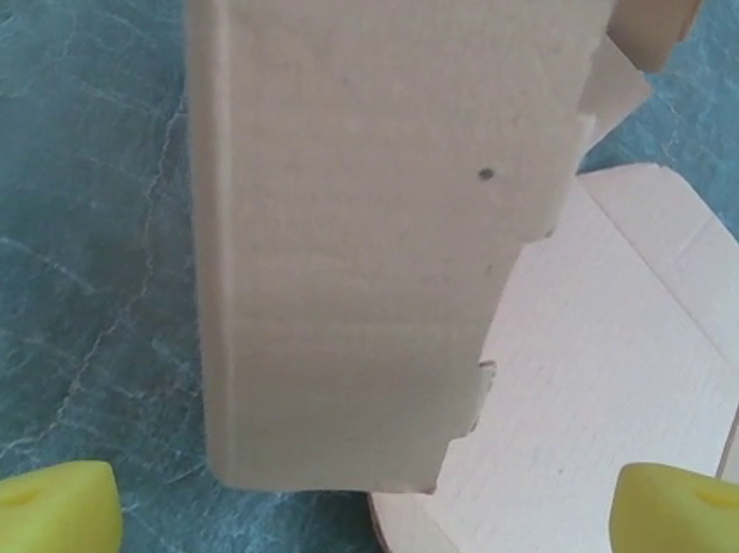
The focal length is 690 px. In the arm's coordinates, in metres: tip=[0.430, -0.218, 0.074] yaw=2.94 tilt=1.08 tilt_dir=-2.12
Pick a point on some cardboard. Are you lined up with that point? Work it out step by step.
Cardboard: at (619, 338)
Where the gripper would land if lowered vertically: (211, 540)
Error right in the picture ~ 0.132 m
Error up in the picture ~ 0.068 m
Picture right, in the arm's axes = (cos(yaw), sin(yaw)) = (cos(2.94), sin(2.94)) = (-0.980, 0.200)
Picture up, in the arm's axes = (-sin(yaw), cos(yaw)) = (-0.200, -0.980)
Move = error right * picture right + error up * picture up = 0.132 * (-0.980, 0.200) + 0.068 * (-0.200, -0.980) = (-0.143, -0.040) m
Goal = tip + move = (0.430, -0.218) + (-0.143, -0.040) = (0.287, -0.258) m
Length of the move = sqrt((-0.143)**2 + (-0.040)**2) = 0.148 m
Lined up (within 0.02 m)? 0.148 >= 0.02, so no
